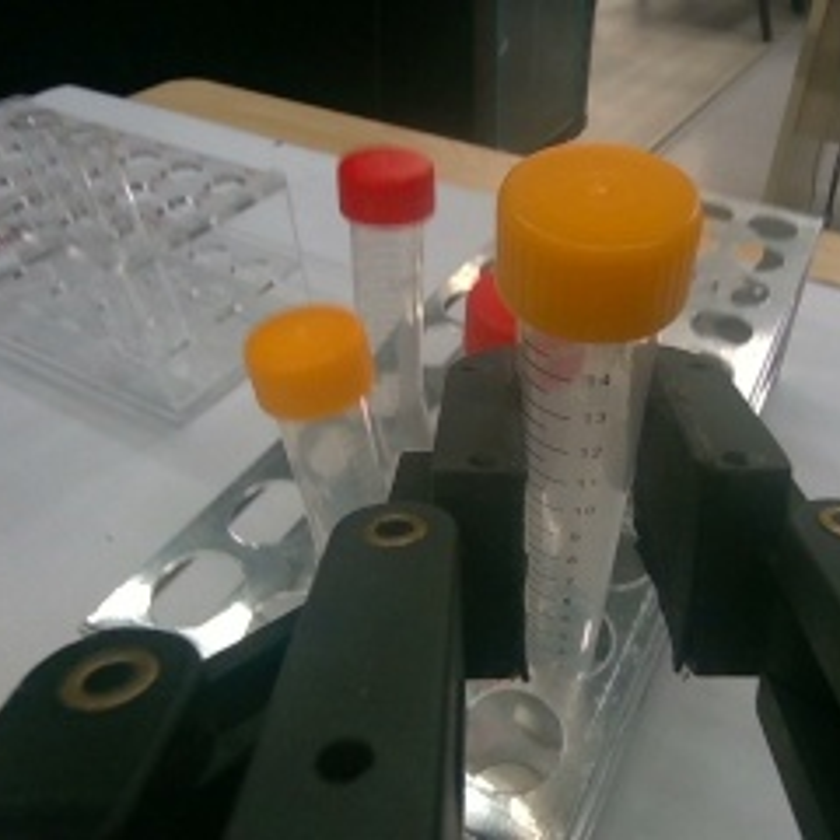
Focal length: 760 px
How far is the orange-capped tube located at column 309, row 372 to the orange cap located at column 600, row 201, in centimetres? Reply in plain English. The distance separating the orange-capped tube located at column 309, row 372 and the orange cap located at column 600, row 201 is roughly 6.8 cm.
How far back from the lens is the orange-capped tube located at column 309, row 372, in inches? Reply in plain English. Relative to the camera, the orange-capped tube located at column 309, row 372 sits at a depth of 4.9 in.
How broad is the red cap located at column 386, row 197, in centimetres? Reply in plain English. Side to side, the width of the red cap located at column 386, row 197 is about 1.9 cm.
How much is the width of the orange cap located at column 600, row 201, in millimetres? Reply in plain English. Side to side, the width of the orange cap located at column 600, row 201 is about 19 mm.
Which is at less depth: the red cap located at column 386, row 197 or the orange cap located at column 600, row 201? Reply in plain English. The nearer to the camera, of the red cap located at column 386, row 197 and the orange cap located at column 600, row 201, is the orange cap.
